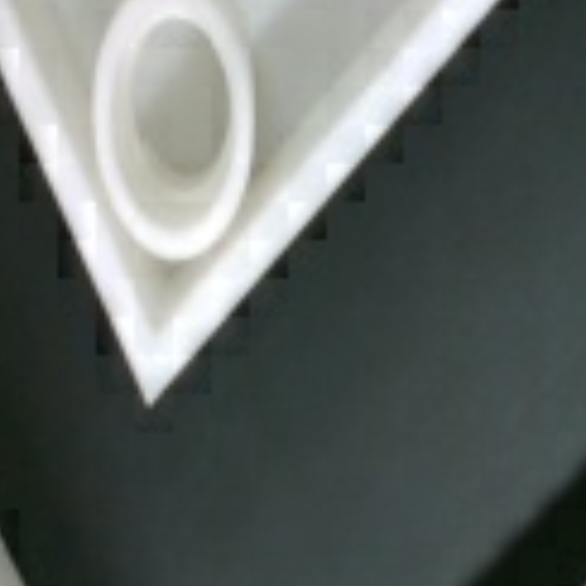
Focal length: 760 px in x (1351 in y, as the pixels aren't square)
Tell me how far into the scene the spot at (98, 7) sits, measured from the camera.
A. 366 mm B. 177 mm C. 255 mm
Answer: B
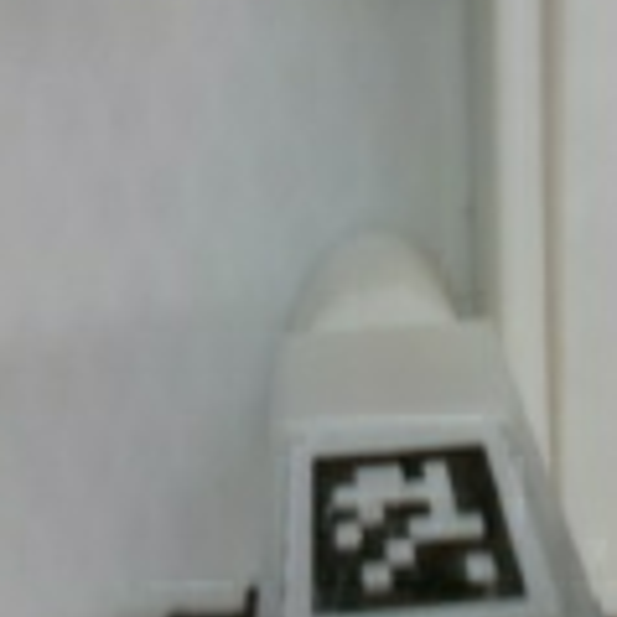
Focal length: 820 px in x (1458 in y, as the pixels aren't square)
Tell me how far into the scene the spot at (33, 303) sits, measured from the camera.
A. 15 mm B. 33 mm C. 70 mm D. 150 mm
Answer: D
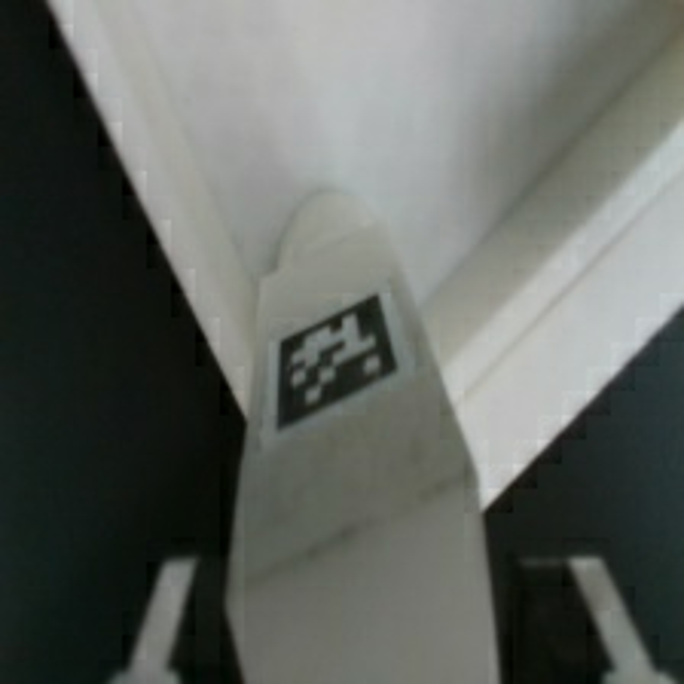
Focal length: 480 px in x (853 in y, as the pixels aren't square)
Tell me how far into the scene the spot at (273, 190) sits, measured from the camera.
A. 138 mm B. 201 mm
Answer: A
